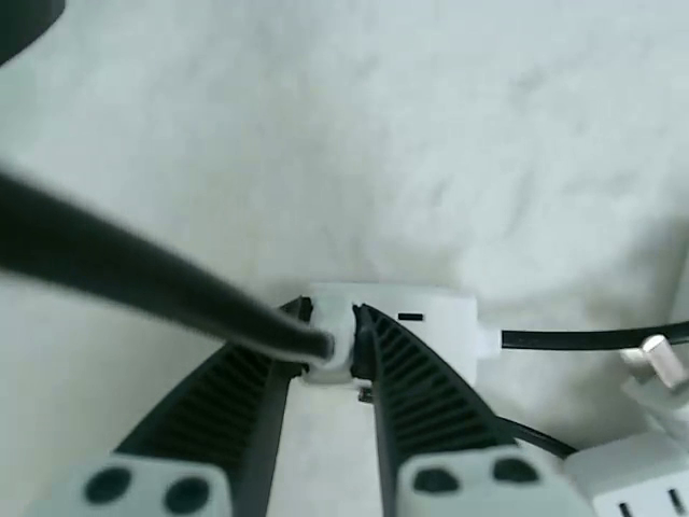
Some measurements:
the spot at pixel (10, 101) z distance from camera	15.9 centimetres
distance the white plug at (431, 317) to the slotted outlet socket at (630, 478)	6.3 centimetres
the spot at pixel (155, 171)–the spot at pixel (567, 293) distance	13.5 centimetres
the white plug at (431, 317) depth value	13.7 centimetres
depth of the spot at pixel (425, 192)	15.1 centimetres
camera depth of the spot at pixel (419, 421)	9.1 centimetres
